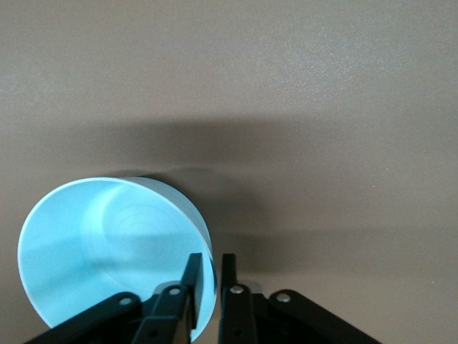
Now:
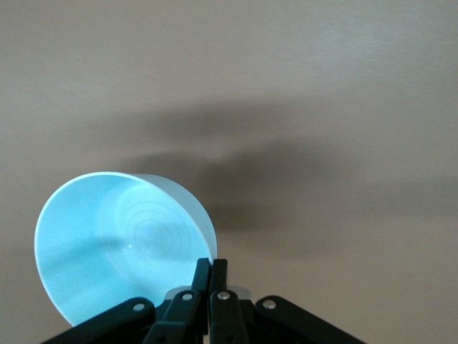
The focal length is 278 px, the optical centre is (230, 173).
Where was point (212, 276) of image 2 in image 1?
on the gripper
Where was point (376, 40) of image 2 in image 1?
[168, 22]
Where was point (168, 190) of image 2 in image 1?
moved
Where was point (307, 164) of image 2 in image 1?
[105, 168]
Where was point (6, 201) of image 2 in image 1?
out of view
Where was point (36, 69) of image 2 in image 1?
out of view
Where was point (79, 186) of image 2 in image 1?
moved
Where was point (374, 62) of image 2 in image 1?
[169, 49]
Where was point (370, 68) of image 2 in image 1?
[165, 55]
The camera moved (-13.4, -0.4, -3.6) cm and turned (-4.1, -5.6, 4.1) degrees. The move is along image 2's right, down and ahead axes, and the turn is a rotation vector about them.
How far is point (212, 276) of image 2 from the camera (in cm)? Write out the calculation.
Match in image 1: it moves with the camera, so can't triangulate
Estimated depth ≈ 13.8 cm
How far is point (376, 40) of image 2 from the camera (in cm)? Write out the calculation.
Match in image 1: (168, 22)
Lens distortion: small
With the camera's turn undone = (168, 22) rotated by (4.1, 5.6, -4.1) degrees = (182, 2)
Disparity in x = 182 − 376 = -194 px
Pixels from centre = 182 − 230 = -48 px
Depth = (focal length × move right − pixels from centre × move ahead) / disparity = (278 × (-13.4) − (-48) × (-3.6)) / (-194) = (-3725.2 − 172.8) / (-194) = -3898 / (-194) = 20.1 cm
